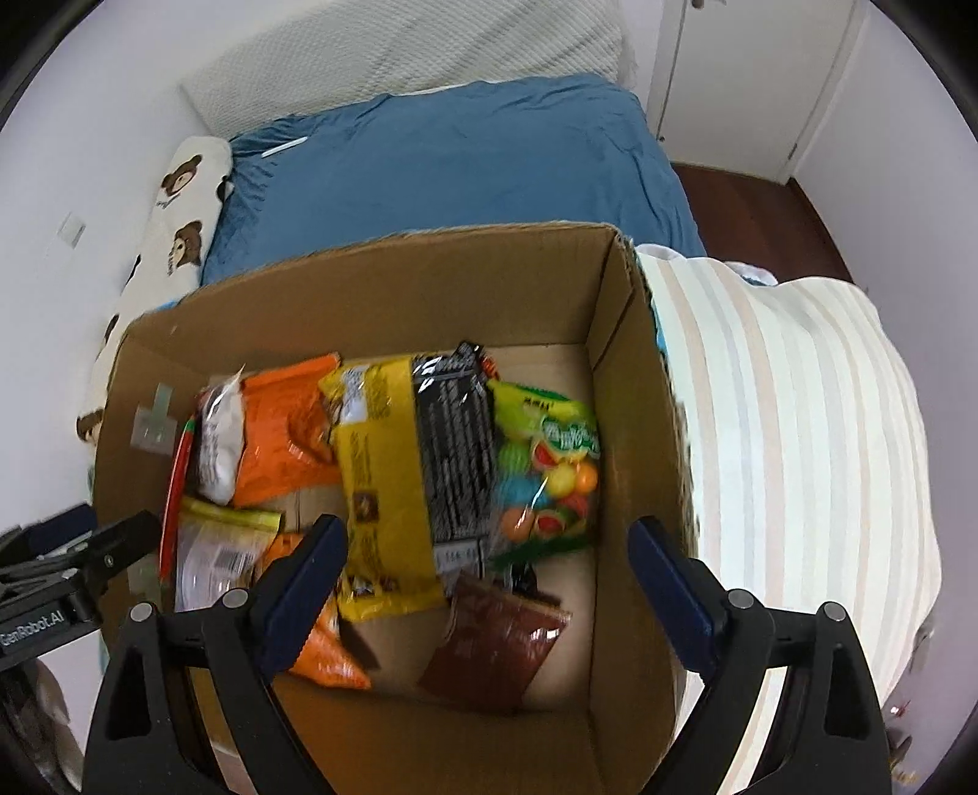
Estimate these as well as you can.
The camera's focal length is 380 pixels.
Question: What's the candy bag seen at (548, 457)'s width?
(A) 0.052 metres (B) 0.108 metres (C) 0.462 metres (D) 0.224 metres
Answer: A

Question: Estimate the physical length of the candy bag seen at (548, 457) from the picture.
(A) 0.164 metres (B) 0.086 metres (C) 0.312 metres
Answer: B

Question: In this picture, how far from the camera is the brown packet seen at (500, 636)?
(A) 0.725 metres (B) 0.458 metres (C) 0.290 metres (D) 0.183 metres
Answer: D

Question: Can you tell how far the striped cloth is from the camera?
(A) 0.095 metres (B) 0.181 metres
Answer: B

